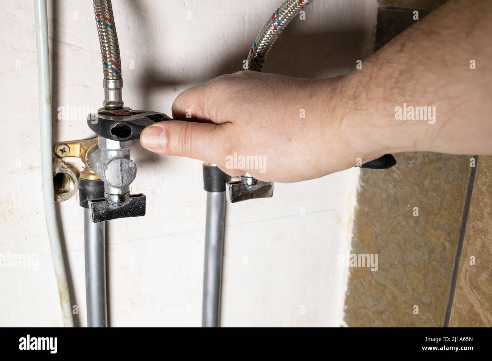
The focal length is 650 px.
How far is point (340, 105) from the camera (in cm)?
40.4
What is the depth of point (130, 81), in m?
0.475
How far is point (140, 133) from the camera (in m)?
0.416
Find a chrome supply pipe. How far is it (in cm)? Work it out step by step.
Position in the image: (213, 244)
Opposite edges: (210, 326), (215, 166)
Size in the image = √((215 - 210)² + (326 - 166)²) = 160 px
Physical size ≈ 12.8 cm
Distance = focal length × physical size / size in the image = 650 × 12.8 / 160 = 52.0 cm
